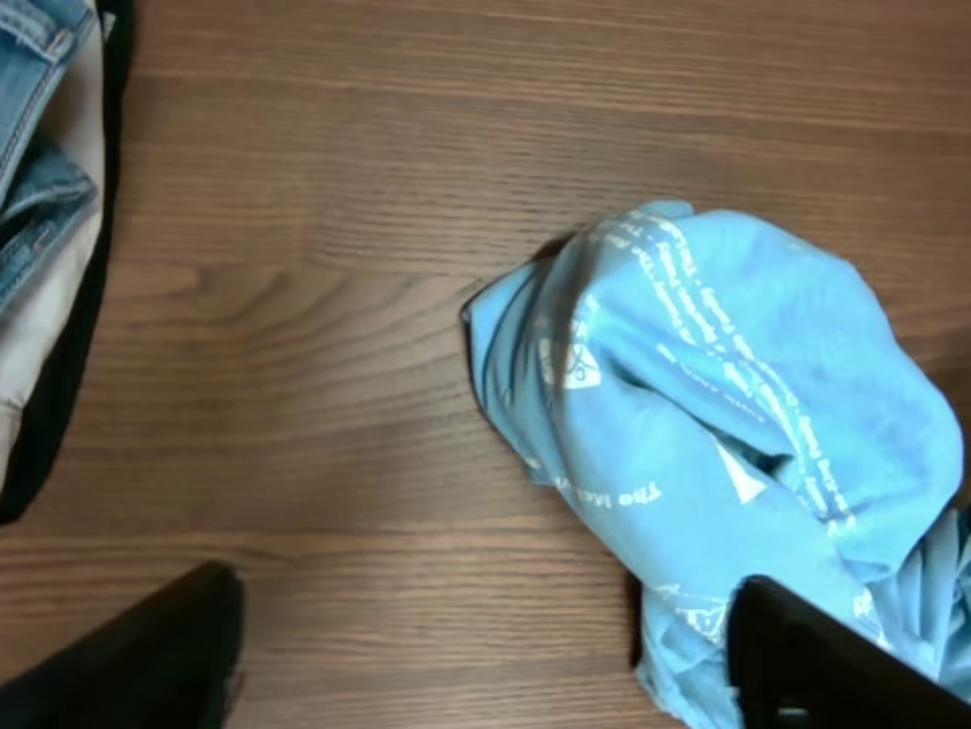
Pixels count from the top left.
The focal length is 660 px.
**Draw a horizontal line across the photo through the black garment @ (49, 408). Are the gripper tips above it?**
No

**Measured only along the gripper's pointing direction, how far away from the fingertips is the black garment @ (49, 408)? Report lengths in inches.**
6.4 inches

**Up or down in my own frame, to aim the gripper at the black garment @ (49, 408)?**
Down

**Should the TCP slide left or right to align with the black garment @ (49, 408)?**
Left

